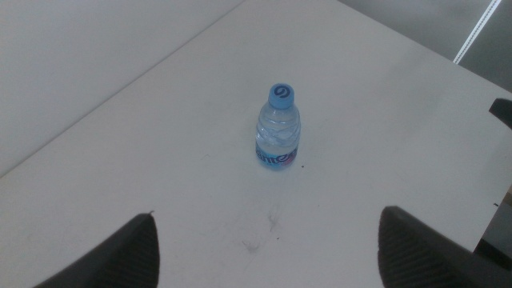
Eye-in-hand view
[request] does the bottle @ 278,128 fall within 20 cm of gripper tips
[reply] No
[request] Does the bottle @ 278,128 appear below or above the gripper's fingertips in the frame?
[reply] Above
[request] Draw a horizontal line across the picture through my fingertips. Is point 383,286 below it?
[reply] Yes
